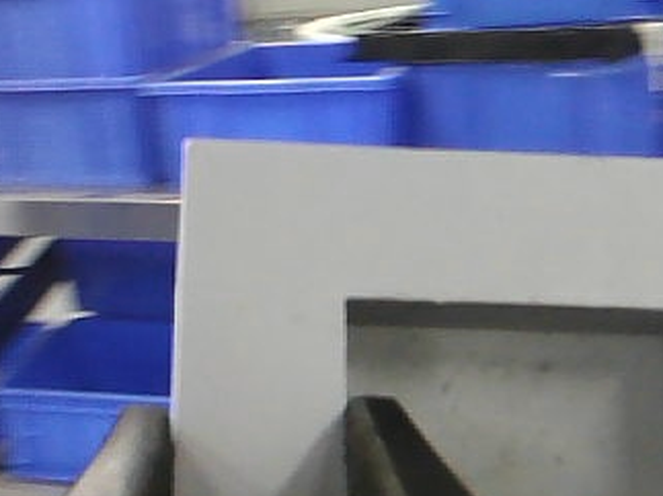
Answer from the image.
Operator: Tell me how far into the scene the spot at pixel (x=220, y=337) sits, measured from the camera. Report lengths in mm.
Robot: 128 millimeters
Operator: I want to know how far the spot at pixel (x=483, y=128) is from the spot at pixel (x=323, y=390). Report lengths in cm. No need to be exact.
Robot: 129 centimeters
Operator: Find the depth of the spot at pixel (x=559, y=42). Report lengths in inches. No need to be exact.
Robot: 52 inches
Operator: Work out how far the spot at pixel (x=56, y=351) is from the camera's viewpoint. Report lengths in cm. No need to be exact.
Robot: 180 centimeters
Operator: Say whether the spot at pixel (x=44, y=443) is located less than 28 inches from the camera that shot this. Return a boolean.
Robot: false
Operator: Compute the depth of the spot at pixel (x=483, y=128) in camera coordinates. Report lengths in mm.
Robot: 1390 millimeters
